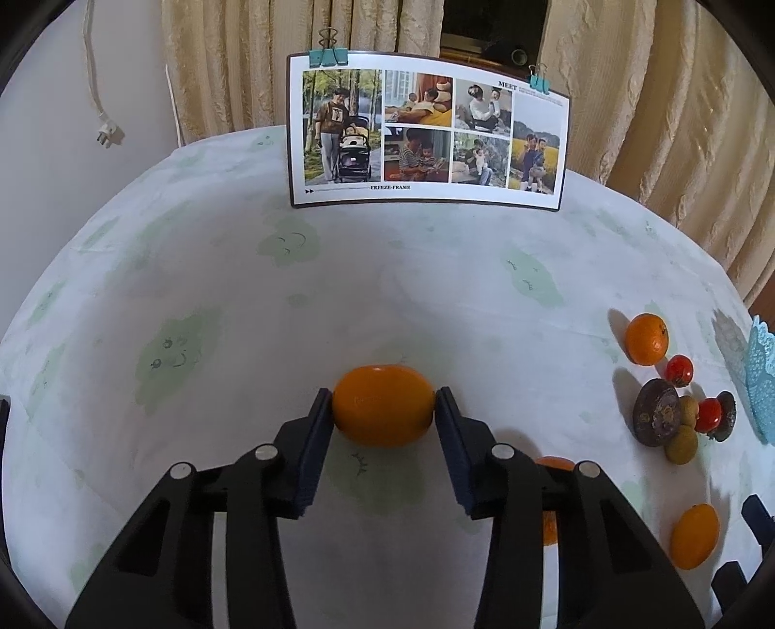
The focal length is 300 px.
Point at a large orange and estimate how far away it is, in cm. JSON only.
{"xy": [383, 405], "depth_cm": 10.3}
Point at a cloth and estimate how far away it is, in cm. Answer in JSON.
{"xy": [504, 304], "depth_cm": 18.6}
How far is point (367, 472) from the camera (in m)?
0.115
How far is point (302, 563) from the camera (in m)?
0.086
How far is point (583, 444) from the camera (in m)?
0.124
